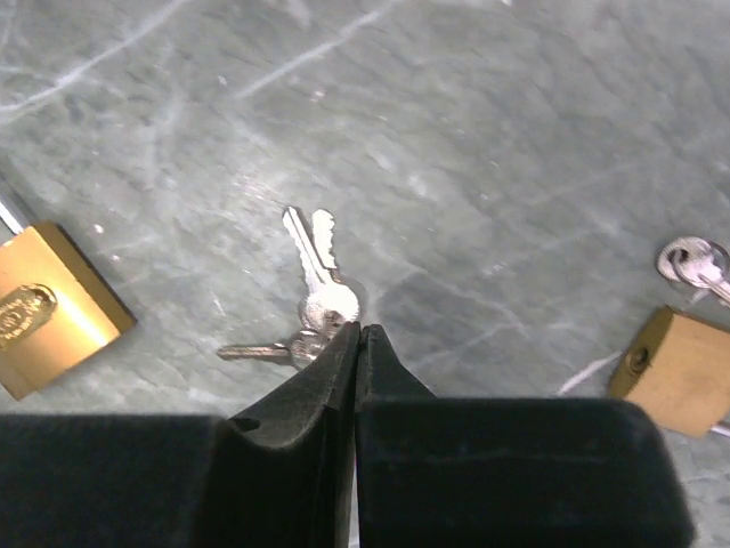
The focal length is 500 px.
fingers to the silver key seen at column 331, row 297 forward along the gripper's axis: 0.8in
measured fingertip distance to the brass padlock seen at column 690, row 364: 3.9in
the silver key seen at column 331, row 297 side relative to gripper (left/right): left
